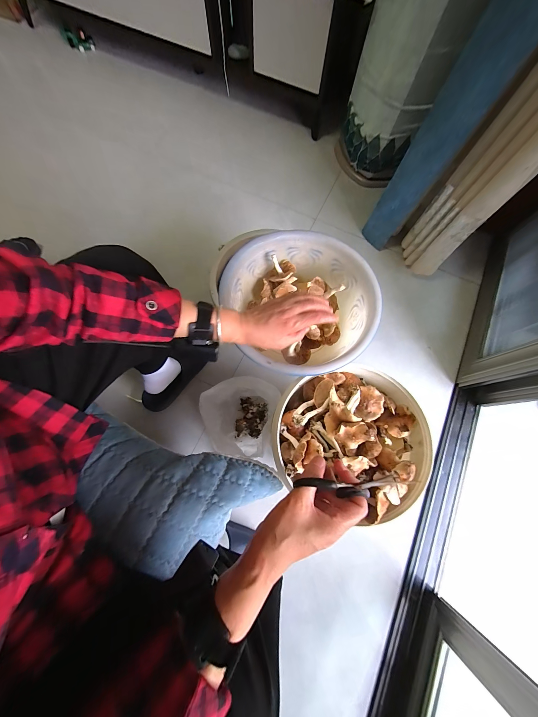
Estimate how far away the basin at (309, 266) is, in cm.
56.7
